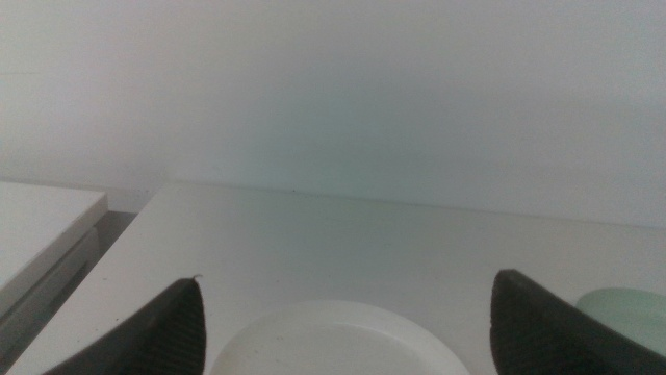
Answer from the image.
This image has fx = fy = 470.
Gripper-to-white bowl seen at (333, 339) alignment offset, please. Report lengths in m. left 0.003, down 0.189
